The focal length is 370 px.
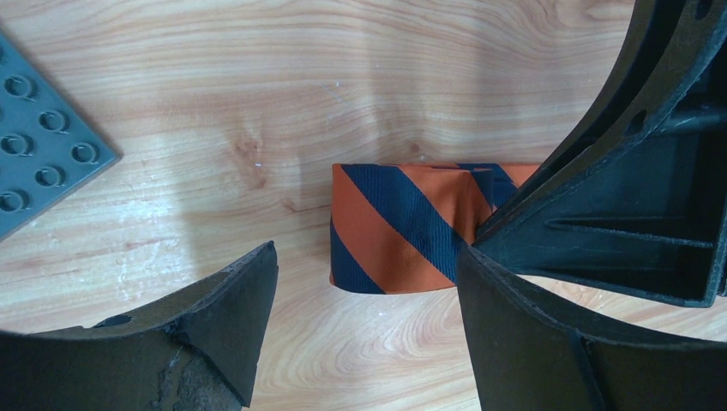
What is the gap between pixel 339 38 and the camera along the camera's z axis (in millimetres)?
195

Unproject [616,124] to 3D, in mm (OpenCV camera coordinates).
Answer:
(82, -28, 122)

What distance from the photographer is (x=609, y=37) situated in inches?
10.15

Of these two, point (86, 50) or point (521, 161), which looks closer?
point (86, 50)

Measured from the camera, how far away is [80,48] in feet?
0.518

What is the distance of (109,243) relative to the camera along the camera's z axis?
6.64 inches

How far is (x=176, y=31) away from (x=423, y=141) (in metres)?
0.136

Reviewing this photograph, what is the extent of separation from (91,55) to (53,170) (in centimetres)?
5.3

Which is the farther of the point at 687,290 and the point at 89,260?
the point at 89,260

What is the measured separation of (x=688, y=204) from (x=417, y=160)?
0.411ft

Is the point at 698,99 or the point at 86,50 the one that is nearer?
the point at 698,99

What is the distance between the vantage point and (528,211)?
0.142m

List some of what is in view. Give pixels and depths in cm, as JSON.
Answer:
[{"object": "grey studded plate", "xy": [39, 141], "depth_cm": 14.9}]

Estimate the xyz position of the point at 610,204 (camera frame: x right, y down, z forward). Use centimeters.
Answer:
(8.7, -0.2, 13.3)

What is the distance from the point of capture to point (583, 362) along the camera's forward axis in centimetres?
6.2

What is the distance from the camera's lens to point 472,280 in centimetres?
12.5

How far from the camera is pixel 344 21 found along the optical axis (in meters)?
0.195
